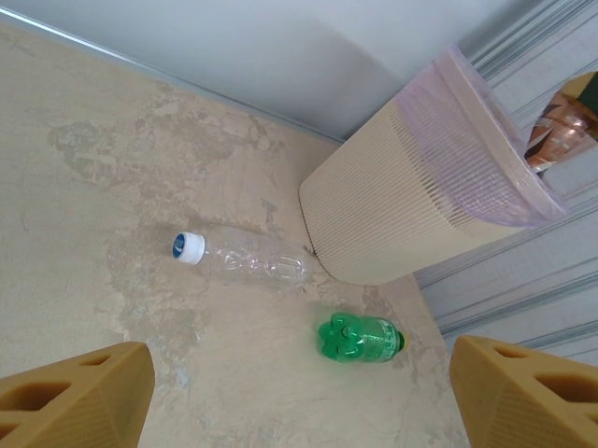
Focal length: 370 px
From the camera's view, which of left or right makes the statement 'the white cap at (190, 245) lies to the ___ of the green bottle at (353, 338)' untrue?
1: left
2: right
2
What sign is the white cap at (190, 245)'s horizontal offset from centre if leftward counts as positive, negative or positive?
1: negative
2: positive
2
